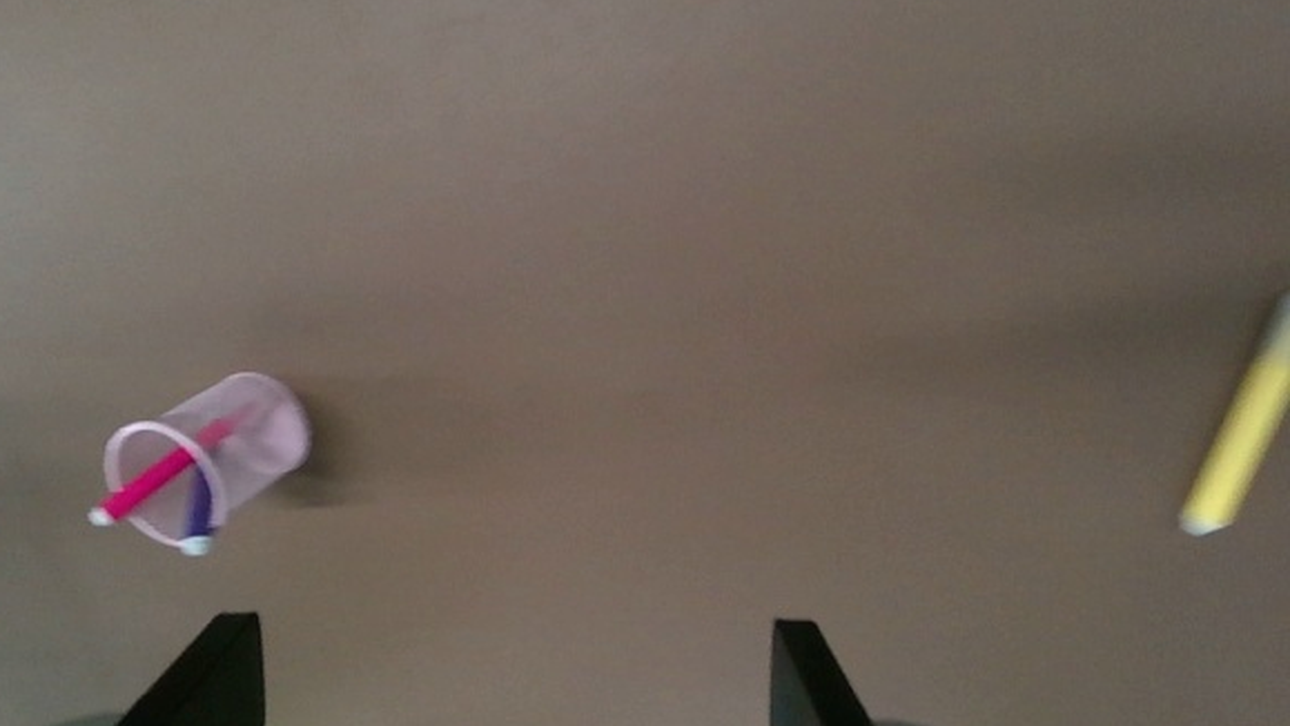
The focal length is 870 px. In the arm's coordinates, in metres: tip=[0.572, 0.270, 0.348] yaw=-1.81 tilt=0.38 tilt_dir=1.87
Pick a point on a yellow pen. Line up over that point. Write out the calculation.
Yellow pen: pixel (1224, 477)
Spot straight below the gripper: (762, 245)
Gap right in the image ~ 0.241 m
Gap up in the image ~ -0.106 m
Image right, in the arm's axes = (cos(yaw), sin(yaw)) = (cos(-1.81), sin(-1.81)) = (-0.237, -0.972)
Image up, in the arm's axes = (-sin(yaw), cos(yaw)) = (0.972, -0.237)
Move = gap right * image right + gap up * image up = 0.241 * (-0.237, -0.972) + (-0.106) * (0.972, -0.237) = (-0.160, -0.209) m
New position = tip + move = (0.572, 0.270) + (-0.160, -0.209) = (0.412, 0.061) m
Length of the move = sqrt((-0.160)**2 + (-0.209)**2) = 0.263 m
Lined up before the move (within 0.02 m)? 0.263 >= 0.02, so no
